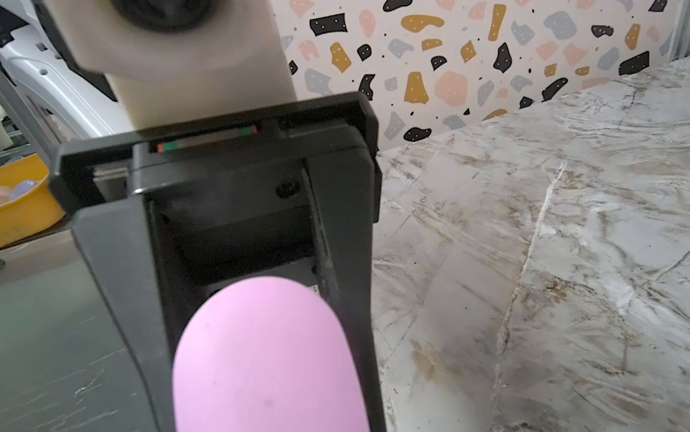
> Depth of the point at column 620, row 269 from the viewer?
39.7 centimetres
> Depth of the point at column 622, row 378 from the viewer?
32.0 centimetres
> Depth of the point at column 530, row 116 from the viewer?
64.1 centimetres
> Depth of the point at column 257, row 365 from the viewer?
9.0 centimetres
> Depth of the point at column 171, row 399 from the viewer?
9.9 centimetres
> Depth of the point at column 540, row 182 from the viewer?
52.1 centimetres
